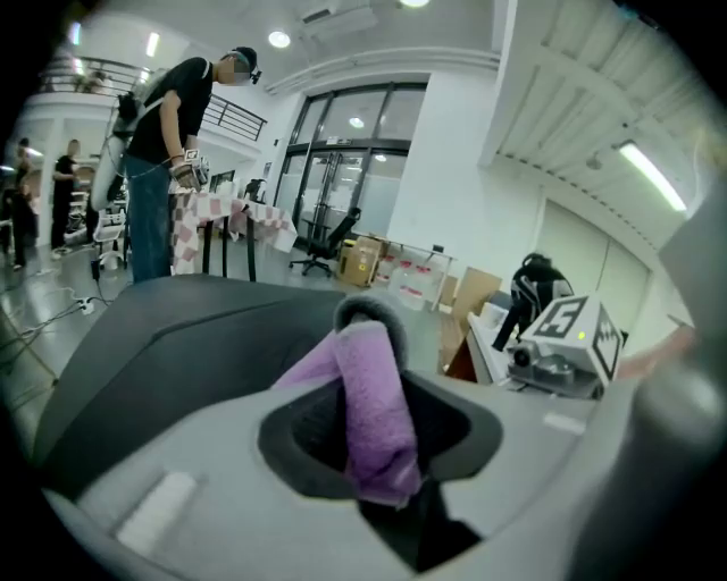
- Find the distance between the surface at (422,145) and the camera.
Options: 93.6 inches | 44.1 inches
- 93.6 inches
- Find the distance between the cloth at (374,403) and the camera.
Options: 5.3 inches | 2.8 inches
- 2.8 inches
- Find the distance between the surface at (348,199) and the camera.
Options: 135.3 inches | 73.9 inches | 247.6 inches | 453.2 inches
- 135.3 inches
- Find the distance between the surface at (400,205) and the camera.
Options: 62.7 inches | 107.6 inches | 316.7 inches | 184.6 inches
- 107.6 inches
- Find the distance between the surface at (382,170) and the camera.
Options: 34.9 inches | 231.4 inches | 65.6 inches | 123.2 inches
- 123.2 inches
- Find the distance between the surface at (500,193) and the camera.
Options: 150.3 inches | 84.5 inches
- 84.5 inches
